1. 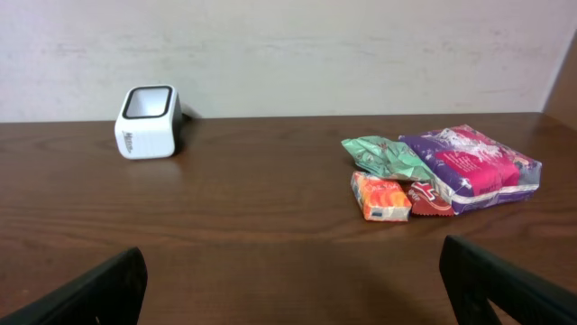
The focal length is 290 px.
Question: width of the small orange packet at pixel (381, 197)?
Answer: Close to 6.6cm.

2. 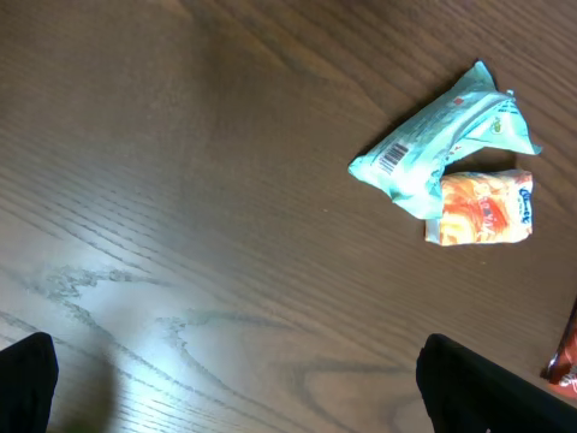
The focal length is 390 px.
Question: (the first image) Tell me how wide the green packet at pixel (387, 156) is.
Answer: About 5.0cm across.

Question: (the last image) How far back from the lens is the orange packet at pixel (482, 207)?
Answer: Approximately 29.0cm.

